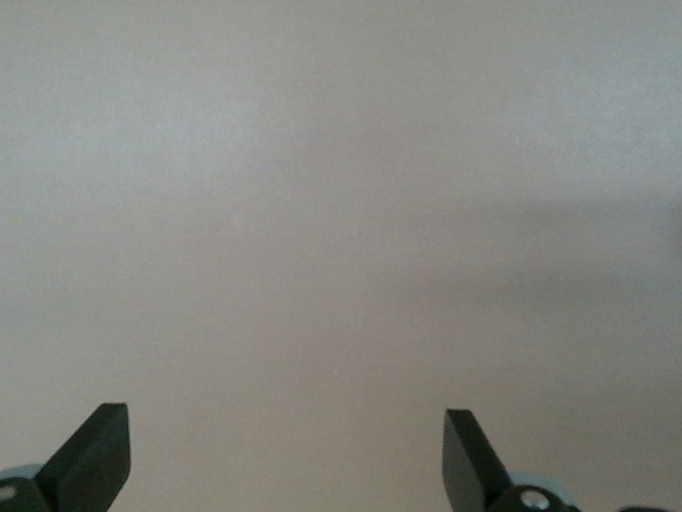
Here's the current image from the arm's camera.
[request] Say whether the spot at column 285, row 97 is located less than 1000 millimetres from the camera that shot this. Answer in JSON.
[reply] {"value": true}
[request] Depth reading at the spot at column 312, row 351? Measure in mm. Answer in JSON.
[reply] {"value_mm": 635}
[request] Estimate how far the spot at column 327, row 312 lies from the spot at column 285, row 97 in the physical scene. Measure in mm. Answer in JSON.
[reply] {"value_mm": 249}
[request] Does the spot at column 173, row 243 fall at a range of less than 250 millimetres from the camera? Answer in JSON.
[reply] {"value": false}
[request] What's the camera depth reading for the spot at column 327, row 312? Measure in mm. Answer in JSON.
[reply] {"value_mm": 627}
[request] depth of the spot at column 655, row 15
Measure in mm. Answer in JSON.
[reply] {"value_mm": 572}
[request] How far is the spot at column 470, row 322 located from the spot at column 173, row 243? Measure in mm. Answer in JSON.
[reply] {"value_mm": 356}
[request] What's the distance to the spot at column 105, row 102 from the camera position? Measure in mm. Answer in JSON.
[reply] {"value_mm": 585}
